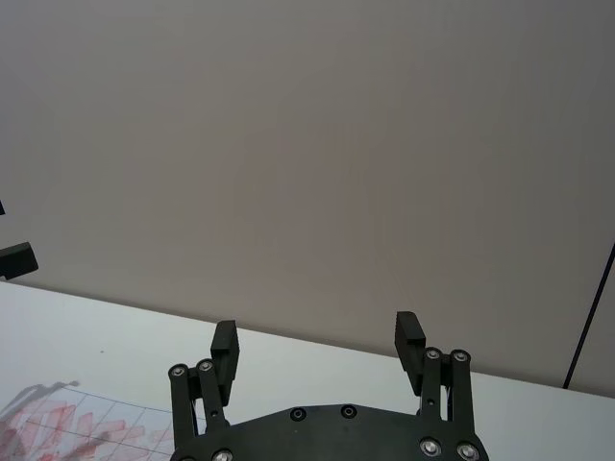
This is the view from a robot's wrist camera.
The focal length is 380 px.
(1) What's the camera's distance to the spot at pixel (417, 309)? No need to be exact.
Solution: around 42 cm
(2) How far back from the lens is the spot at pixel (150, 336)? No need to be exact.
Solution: around 44 cm
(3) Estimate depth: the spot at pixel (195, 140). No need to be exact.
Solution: around 39 cm
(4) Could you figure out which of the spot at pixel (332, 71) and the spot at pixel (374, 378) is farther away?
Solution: the spot at pixel (374, 378)
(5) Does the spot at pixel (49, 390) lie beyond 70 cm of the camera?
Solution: no
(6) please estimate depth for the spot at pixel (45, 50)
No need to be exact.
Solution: around 38 cm
